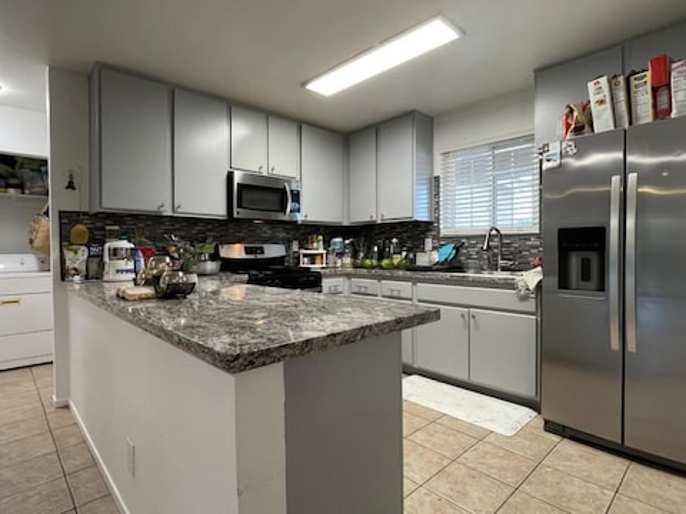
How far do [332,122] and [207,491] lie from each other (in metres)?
3.42

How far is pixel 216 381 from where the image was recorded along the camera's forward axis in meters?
0.78

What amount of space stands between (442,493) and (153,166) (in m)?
2.67

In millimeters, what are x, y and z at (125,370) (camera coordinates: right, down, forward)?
(-842, 436, 1370)

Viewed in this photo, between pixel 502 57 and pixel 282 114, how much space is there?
1.86 metres

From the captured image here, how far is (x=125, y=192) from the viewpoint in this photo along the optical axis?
250 cm

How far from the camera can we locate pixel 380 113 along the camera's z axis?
3.48 metres

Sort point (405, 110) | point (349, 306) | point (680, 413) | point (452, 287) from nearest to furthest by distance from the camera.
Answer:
point (349, 306)
point (680, 413)
point (452, 287)
point (405, 110)

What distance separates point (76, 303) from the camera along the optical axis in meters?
2.14

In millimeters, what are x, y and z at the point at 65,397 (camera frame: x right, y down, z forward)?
(-1962, 989, 2475)

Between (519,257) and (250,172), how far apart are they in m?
2.36

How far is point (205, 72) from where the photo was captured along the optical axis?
8.45ft

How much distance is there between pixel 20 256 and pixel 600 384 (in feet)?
15.2

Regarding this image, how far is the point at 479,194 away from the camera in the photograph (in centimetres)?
339

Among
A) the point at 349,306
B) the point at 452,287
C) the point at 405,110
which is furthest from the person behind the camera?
the point at 405,110

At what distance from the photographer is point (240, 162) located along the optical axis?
3.13 m

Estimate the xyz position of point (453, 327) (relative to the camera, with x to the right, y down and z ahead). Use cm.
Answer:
(81, 53, 285)

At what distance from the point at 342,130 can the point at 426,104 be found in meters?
0.96

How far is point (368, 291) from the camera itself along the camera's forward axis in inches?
134

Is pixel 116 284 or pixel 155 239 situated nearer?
pixel 116 284

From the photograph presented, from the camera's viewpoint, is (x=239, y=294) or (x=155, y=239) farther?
(x=155, y=239)

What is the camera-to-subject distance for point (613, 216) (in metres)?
1.96

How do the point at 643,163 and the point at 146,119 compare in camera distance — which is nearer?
the point at 643,163
